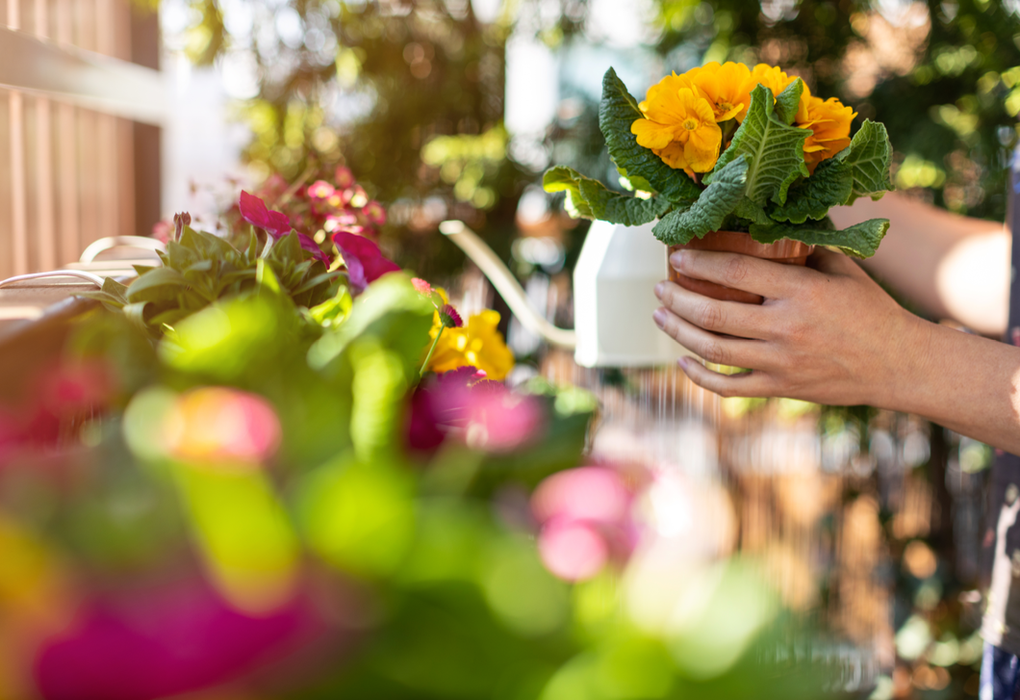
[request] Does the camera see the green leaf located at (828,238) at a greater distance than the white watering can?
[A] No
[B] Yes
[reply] A
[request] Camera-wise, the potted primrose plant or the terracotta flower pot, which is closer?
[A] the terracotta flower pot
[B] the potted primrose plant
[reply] B
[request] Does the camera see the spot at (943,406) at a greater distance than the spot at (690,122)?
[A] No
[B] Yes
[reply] B
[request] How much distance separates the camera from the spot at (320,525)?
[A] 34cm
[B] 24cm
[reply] B
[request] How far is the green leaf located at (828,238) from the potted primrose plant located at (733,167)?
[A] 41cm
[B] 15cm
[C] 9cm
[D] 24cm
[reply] C
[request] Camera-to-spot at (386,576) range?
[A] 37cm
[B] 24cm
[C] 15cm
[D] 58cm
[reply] B
